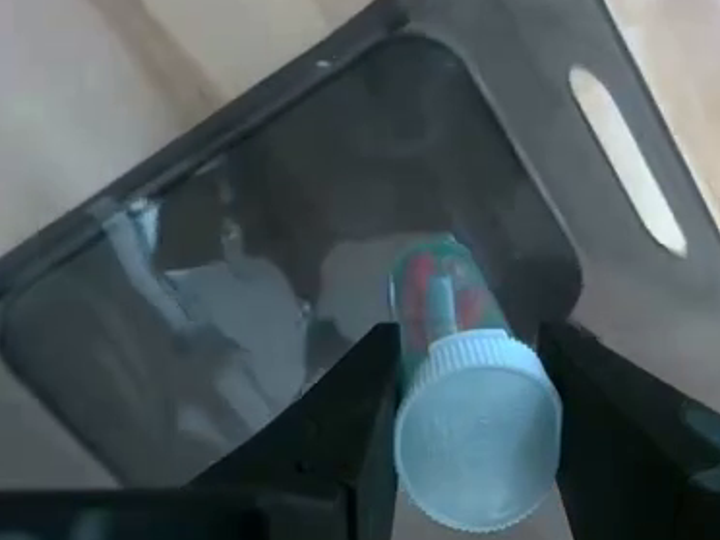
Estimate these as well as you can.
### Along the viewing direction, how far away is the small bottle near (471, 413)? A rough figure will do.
9 cm

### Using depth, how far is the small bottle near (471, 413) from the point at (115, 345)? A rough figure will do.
16 cm

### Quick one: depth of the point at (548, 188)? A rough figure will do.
22 cm

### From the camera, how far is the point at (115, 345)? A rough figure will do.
21 cm

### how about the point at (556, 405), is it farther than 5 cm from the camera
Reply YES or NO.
YES

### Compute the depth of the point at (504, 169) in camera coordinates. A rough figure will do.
21 cm

